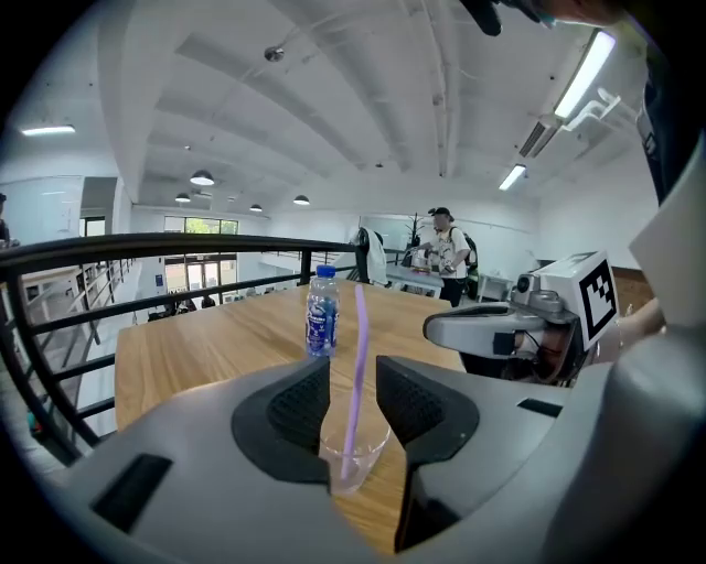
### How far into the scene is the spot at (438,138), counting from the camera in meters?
That's 2.58 metres.

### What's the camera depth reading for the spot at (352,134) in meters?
3.38 metres.

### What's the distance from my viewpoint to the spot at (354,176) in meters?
That's 5.34 metres.

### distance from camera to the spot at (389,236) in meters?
Maybe 5.24 metres.

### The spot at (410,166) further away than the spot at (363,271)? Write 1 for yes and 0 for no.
1

